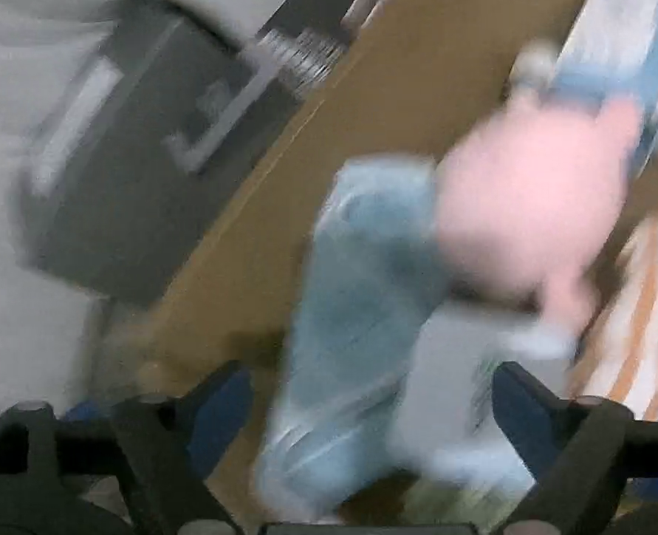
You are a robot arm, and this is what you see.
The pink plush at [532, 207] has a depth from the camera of 0.219m.
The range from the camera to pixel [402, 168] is 0.244m.
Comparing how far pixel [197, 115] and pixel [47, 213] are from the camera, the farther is pixel [47, 213].
